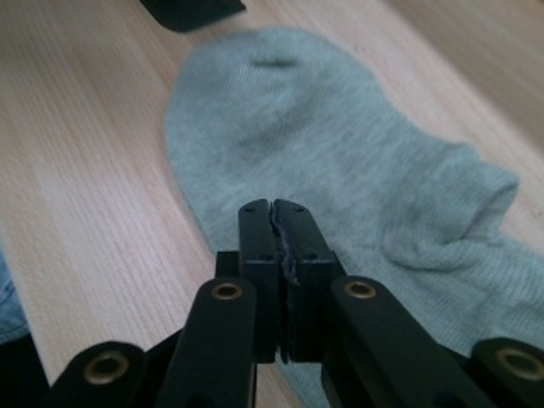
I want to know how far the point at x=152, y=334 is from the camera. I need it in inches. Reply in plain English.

I'd say 4.5 inches.

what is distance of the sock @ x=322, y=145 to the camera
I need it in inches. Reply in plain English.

About 5.0 inches from the camera.

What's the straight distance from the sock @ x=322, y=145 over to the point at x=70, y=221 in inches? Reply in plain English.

It's about 3.7 inches.

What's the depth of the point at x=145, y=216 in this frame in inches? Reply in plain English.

5.0 inches from the camera.

